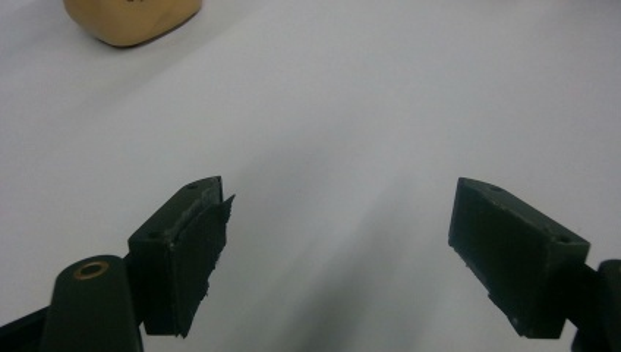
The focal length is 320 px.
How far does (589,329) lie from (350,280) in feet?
0.285

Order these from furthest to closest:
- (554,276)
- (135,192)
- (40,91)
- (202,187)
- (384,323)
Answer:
(40,91) > (135,192) > (384,323) > (202,187) > (554,276)

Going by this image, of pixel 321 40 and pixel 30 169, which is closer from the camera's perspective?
pixel 30 169

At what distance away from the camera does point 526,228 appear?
0.228 feet

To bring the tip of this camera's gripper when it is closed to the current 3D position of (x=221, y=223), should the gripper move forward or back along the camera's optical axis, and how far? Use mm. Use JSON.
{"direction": "back", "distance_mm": 19}

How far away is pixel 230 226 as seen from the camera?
0.491 ft

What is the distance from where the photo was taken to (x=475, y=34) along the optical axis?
8.88 inches

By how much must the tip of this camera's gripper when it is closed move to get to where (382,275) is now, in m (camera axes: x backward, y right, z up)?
(-0.026, 0.022, -0.036)

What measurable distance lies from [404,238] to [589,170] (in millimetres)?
111

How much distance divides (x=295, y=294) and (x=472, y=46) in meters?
0.202

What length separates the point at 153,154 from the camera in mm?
169

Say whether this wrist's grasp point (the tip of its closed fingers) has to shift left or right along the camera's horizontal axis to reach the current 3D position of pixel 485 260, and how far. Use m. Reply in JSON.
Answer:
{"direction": "right", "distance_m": 0.035}

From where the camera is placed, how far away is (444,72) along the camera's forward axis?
0.673 feet

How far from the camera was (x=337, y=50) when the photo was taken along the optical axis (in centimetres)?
21.3

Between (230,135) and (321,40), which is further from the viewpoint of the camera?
(321,40)

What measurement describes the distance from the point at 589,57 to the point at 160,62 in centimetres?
28.7

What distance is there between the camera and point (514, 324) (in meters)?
0.073

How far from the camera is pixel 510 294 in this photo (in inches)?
2.90

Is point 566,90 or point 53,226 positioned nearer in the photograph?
point 53,226

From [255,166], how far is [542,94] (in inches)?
7.17

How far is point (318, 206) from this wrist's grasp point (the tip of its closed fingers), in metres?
0.043

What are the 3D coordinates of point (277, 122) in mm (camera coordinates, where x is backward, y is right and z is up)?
(-182, -19, 31)

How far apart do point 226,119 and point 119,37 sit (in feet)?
0.295

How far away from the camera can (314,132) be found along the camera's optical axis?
178mm

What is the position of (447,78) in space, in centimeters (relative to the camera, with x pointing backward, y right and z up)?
(-20.3, 8.7, 6.3)

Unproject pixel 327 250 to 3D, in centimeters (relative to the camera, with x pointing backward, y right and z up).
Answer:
(-14.5, 0.8, -3.3)

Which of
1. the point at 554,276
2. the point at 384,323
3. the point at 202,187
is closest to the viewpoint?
the point at 554,276
